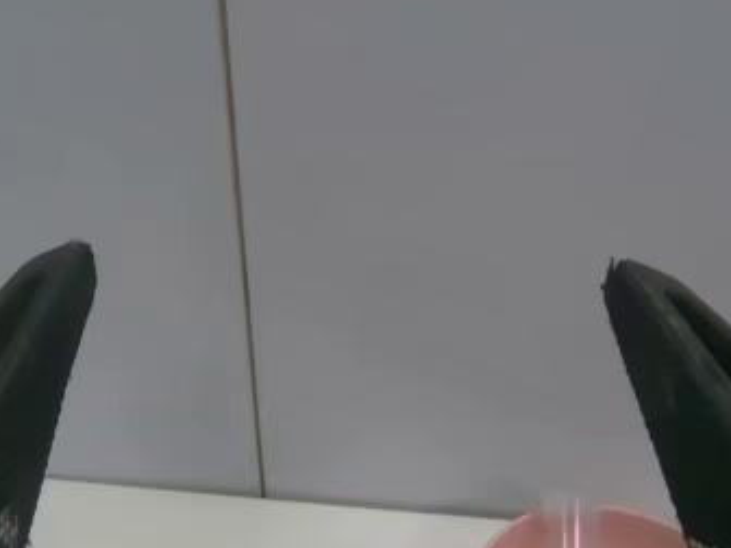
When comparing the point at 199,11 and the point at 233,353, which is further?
the point at 233,353

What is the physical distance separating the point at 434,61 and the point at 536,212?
101mm

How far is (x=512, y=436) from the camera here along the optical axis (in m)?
0.48

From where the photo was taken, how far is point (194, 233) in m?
0.43

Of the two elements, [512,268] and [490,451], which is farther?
[490,451]

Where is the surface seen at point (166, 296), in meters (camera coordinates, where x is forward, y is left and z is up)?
(0.451, 0.130, -0.015)

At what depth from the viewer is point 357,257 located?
0.43m

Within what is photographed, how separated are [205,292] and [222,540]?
18.1 centimetres

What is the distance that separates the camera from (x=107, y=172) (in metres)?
0.41

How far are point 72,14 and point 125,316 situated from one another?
0.19 metres

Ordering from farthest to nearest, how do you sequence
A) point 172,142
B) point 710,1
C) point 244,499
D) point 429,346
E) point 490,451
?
point 244,499, point 490,451, point 429,346, point 172,142, point 710,1

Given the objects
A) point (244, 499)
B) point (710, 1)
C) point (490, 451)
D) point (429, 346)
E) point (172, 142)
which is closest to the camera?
point (710, 1)

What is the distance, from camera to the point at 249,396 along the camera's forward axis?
1.584 ft

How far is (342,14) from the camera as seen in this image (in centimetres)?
36.6

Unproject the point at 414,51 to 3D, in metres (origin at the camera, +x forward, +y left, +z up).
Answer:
(0.373, -0.024, 0.114)

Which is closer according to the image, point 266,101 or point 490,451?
point 266,101

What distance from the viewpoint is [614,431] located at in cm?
47.3

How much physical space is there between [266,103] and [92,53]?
0.10 metres

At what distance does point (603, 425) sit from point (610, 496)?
0.06 m

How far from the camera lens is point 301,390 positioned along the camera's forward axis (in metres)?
0.48

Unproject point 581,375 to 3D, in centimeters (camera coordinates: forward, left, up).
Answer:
(45.5, -13.4, -6.4)

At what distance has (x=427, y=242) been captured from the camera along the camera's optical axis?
0.42 m

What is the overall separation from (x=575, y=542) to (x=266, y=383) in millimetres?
216
